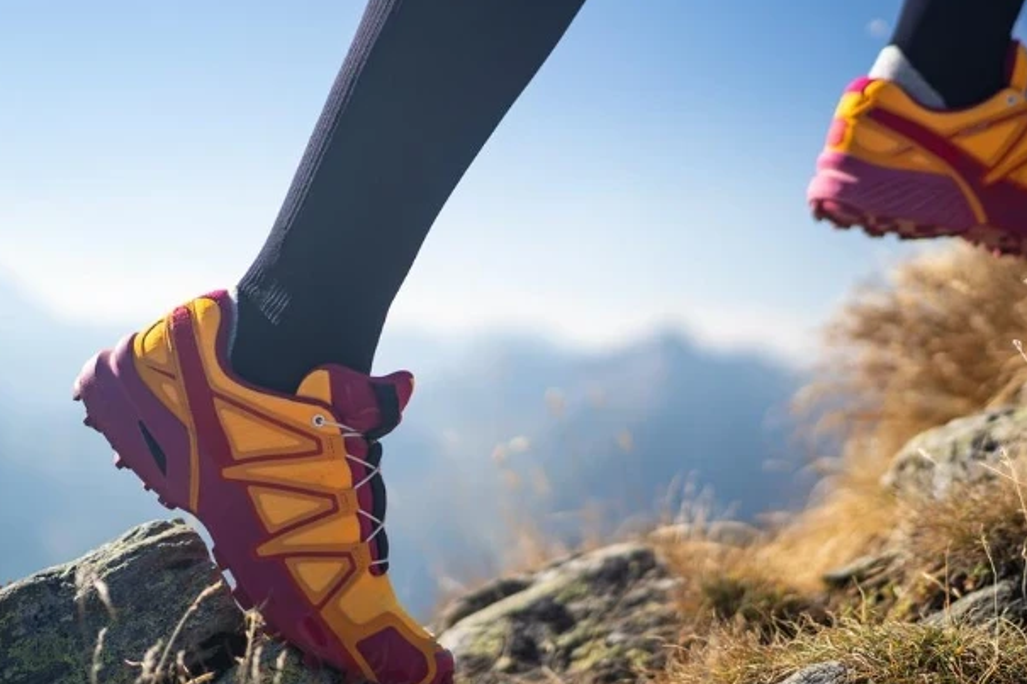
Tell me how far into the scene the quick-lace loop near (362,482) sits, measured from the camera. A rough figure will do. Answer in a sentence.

The quick-lace loop near (362,482) has a depth from the camera of 55 centimeters.

